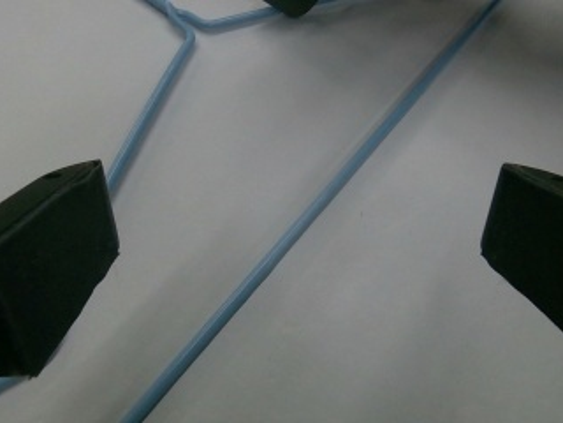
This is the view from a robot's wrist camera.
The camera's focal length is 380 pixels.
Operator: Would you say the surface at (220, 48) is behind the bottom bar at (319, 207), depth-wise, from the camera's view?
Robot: yes
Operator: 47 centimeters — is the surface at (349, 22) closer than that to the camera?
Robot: yes
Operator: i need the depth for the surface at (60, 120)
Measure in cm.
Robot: roughly 15.9 centimeters
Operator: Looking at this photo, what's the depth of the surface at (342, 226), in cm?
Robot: roughly 15.6 centimeters
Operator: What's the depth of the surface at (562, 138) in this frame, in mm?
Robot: roughly 195 millimeters
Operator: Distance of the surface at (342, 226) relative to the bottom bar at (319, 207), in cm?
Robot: roughly 1.2 centimeters
